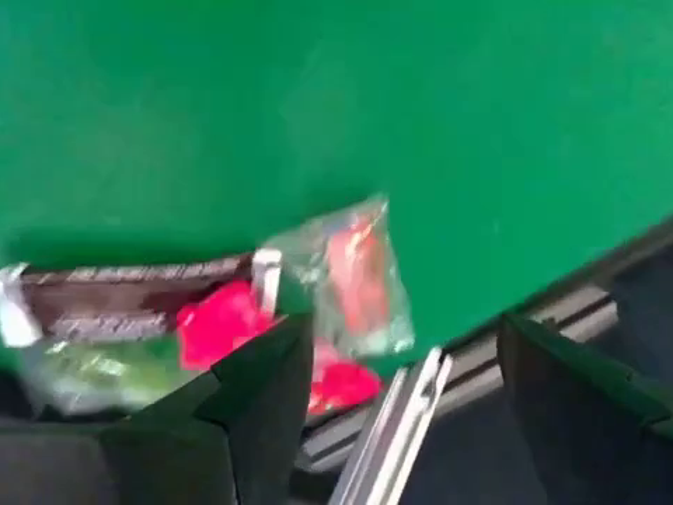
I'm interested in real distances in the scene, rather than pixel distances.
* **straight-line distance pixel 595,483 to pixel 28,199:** 13.2 cm
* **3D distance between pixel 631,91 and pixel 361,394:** 13.0 cm
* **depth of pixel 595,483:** 6.6 cm
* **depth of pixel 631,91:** 12.0 cm
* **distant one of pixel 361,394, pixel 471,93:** pixel 361,394
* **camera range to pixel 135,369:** 13.2 cm
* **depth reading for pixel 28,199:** 11.3 cm
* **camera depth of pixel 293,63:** 10.1 cm
